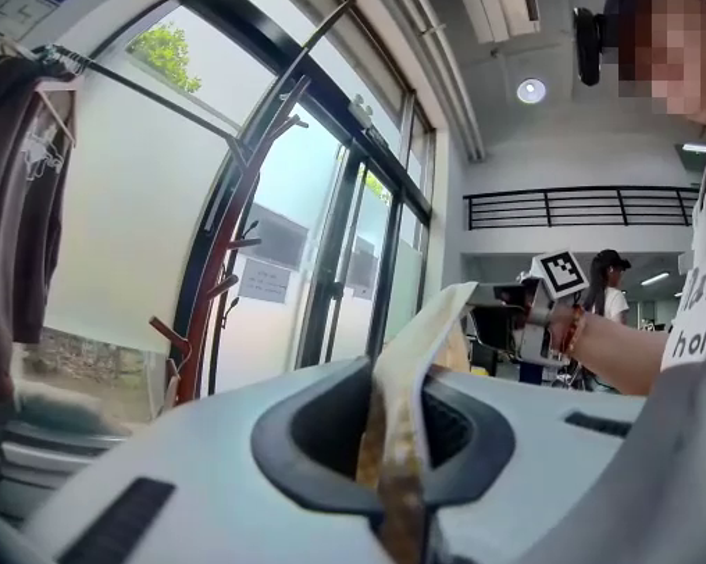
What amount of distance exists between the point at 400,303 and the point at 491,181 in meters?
3.597

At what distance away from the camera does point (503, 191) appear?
3.452 m

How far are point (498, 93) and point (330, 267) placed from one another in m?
5.442

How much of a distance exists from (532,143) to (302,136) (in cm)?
505.8

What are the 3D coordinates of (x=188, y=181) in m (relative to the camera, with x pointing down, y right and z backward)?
(-0.468, -0.824, -0.831)

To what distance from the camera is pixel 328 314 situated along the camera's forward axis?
5.182 feet

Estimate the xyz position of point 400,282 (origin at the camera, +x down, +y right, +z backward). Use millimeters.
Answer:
(13, 571, -2477)

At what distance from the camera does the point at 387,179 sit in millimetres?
2095

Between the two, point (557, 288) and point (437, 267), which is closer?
point (557, 288)

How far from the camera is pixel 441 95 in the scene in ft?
8.620

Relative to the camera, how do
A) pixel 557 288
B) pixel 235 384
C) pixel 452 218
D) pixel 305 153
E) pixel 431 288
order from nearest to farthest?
pixel 557 288 < pixel 235 384 < pixel 305 153 < pixel 431 288 < pixel 452 218

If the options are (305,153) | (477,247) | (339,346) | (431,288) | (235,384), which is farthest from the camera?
(477,247)

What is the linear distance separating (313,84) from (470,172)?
4295 mm

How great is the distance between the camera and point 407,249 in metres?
2.591

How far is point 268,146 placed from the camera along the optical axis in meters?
0.442

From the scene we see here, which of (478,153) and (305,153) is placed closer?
(305,153)

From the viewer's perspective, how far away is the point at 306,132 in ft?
4.243

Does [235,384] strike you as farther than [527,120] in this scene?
No

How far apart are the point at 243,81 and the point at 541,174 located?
5023 mm

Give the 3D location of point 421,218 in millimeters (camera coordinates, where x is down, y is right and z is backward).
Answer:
(-932, 1015, -2911)

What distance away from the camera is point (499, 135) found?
358.0cm

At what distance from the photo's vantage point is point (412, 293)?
108.27 inches

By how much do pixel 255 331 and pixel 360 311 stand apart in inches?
38.40
